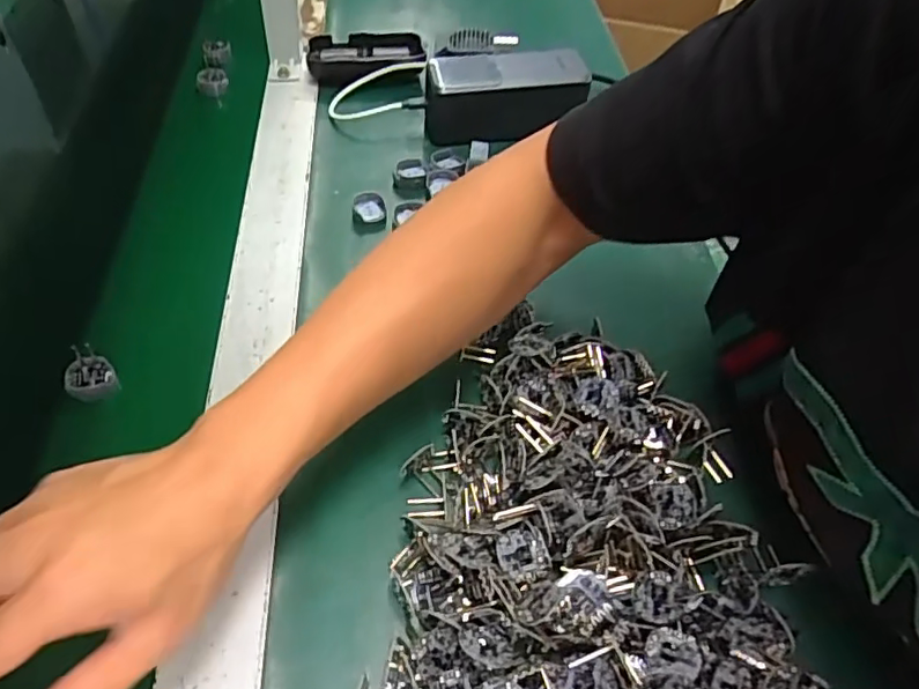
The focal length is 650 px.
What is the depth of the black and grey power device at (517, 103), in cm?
55.2
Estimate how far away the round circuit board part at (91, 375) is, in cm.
41.2
